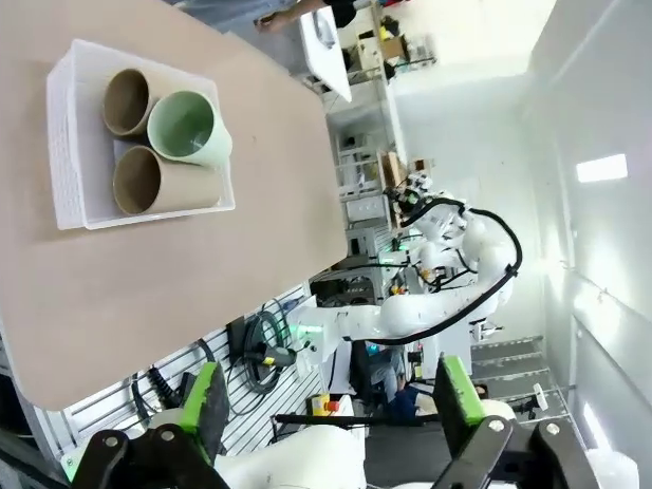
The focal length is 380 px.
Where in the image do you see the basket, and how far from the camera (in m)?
(69,140), 0.403 m

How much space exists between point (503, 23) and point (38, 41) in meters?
4.274

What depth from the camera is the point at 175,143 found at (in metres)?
0.454

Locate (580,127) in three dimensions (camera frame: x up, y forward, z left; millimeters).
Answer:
(1046, 2764, -2258)

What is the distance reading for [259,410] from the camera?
3.485 feet

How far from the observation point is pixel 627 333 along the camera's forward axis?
2281mm

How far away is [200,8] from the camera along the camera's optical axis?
115.0 centimetres

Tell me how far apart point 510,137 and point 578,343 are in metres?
2.420

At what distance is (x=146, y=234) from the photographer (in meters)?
0.555

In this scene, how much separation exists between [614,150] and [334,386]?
264.3 centimetres

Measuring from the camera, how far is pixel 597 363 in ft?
9.423

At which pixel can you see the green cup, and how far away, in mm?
(187,128), 458 mm

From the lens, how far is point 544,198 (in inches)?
151.43

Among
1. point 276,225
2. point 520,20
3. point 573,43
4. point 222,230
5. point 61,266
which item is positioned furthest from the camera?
point 520,20

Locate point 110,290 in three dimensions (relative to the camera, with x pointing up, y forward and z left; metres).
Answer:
(-0.062, 0.459, 0.291)

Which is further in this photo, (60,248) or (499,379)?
(499,379)

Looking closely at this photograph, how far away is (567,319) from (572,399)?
3.032 feet

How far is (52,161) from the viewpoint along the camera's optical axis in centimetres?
38.6

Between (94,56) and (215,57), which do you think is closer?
(94,56)
